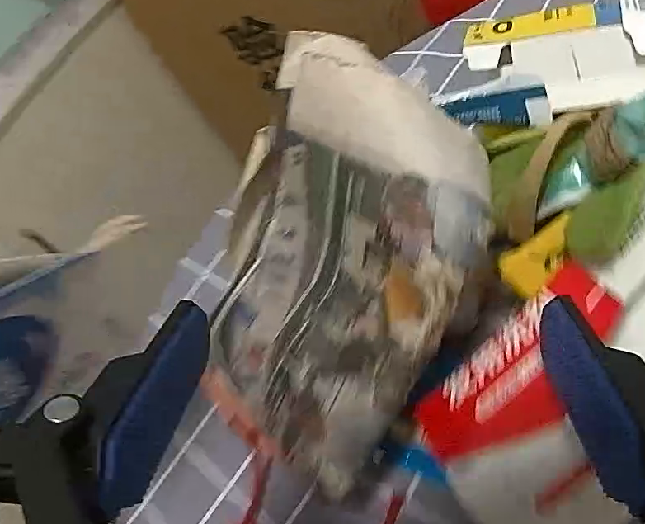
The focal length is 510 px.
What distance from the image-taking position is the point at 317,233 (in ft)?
0.565

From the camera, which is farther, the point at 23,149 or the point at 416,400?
the point at 23,149

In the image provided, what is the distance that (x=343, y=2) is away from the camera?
2.448ft

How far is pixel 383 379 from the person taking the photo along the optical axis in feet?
0.463

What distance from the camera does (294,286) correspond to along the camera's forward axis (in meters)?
0.179

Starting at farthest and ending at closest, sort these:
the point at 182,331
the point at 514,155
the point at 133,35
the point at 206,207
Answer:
1. the point at 206,207
2. the point at 133,35
3. the point at 514,155
4. the point at 182,331

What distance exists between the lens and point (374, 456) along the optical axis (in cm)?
17.6

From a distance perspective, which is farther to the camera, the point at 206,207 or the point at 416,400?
the point at 206,207

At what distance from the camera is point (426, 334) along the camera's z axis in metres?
0.134

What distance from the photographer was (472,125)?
18.6 cm

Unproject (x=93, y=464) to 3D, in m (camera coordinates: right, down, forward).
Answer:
(-0.037, 0.034, 0.072)

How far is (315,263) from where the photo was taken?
6.82 inches

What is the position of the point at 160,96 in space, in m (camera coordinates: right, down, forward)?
(-0.333, -0.321, 0.952)

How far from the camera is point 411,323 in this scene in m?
0.137

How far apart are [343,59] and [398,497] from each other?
0.492ft

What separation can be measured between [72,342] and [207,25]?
0.810 meters

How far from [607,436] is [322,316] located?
4.02 inches

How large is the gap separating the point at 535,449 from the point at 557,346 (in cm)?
3.0

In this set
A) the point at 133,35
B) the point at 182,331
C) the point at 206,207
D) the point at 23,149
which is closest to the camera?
the point at 182,331

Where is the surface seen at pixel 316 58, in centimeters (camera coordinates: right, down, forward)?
(-0.3, -6.9, 16.4)

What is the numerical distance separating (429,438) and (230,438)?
0.352 feet

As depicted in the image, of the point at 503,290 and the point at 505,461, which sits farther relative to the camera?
the point at 503,290

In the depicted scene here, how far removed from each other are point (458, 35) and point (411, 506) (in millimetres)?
274
